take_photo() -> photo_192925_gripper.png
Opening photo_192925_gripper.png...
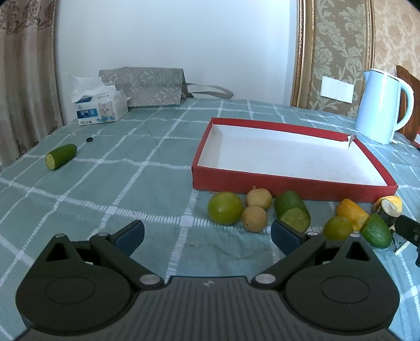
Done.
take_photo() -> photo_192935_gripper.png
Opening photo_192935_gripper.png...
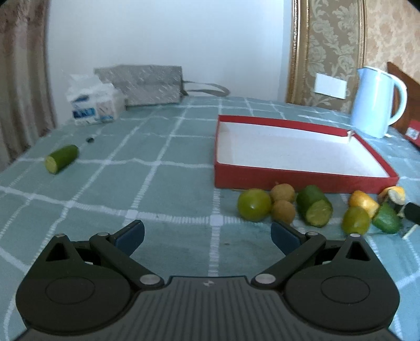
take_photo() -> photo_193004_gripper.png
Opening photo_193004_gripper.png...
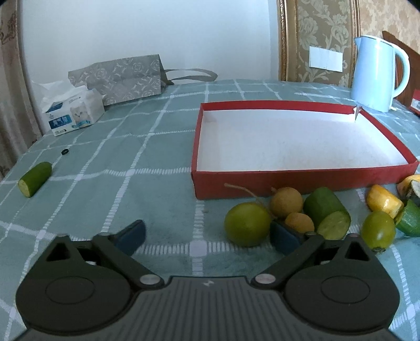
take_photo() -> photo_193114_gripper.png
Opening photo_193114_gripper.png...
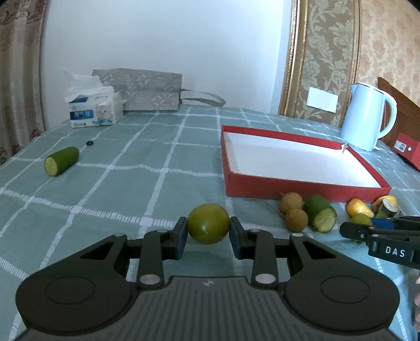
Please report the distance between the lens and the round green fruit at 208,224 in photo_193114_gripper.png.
About 133 mm
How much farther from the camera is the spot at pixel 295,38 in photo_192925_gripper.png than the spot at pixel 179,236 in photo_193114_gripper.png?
471 mm
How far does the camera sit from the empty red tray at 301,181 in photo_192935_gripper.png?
About 221 mm
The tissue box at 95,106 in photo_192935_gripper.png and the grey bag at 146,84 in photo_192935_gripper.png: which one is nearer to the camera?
The tissue box
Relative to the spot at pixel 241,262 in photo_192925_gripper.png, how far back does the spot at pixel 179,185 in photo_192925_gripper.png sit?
About 92 mm
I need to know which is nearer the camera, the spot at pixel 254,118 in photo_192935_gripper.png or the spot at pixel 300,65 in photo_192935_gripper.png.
The spot at pixel 254,118 in photo_192935_gripper.png
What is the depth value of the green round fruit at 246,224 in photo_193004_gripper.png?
About 130 mm
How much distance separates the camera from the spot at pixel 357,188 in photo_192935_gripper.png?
About 220 mm
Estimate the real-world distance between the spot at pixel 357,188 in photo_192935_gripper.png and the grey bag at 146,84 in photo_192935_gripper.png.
About 576 mm
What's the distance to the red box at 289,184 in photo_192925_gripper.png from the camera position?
About 214 mm
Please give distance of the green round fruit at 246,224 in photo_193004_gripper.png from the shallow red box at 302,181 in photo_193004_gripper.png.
About 76 mm
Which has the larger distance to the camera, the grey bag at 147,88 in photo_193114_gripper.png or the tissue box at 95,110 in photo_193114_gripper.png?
The grey bag
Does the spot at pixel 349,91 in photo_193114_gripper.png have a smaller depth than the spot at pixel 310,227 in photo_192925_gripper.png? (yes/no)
No
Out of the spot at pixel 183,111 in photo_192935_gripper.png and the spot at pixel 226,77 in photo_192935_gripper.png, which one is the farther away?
The spot at pixel 226,77 in photo_192935_gripper.png
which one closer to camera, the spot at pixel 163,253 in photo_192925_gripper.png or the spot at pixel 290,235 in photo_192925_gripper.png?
The spot at pixel 290,235 in photo_192925_gripper.png
